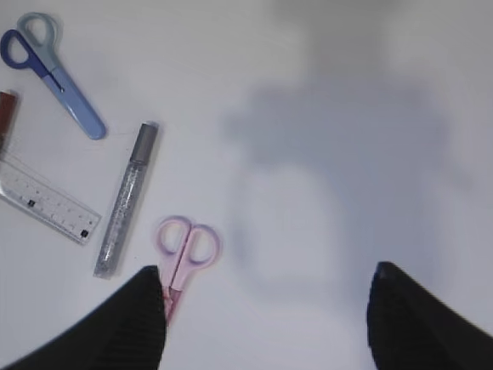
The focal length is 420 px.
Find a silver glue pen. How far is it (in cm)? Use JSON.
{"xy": [134, 174], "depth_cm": 33.5}
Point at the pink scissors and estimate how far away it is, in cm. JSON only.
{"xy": [178, 264], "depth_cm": 33.5}
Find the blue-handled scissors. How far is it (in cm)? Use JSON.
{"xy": [42, 59], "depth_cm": 34.9}
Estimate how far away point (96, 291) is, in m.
0.347
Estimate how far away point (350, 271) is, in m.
0.322
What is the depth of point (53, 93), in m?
0.349
